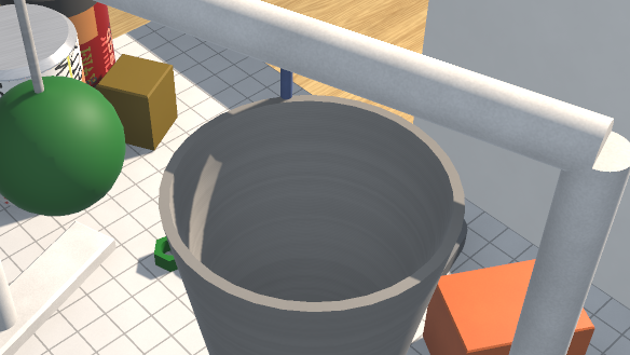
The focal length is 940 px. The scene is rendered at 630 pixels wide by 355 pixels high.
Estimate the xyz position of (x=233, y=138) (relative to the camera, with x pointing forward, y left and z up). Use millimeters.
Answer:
(286, 25, 12)

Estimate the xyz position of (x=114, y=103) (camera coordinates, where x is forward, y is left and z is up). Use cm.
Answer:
(61.0, 13.1, 4.9)

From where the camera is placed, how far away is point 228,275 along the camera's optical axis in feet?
1.012

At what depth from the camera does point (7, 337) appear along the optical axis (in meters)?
0.502

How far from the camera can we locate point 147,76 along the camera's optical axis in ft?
2.008

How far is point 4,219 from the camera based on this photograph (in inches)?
22.85

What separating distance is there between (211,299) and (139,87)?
0.381m

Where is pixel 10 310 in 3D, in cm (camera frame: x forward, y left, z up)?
(49.9, 16.4, -7.1)

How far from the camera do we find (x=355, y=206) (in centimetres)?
30.7

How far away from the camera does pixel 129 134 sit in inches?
24.61

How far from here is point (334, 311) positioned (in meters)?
0.230

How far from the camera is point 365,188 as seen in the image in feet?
0.987

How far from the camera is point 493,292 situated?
48.3 centimetres
